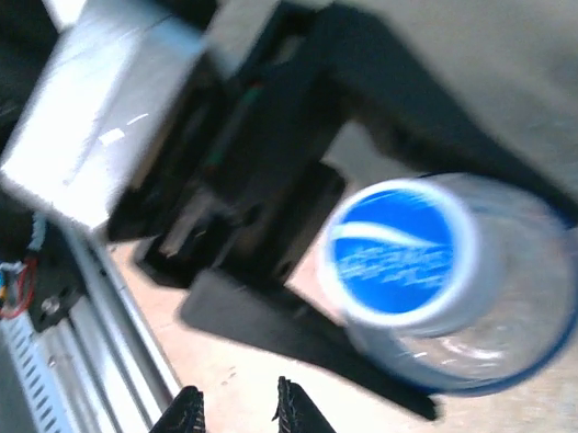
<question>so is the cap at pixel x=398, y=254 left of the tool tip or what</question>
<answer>No</answer>
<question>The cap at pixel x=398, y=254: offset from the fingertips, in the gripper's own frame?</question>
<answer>Right 3.2 cm / up 3.4 cm / forward 0.8 cm</answer>
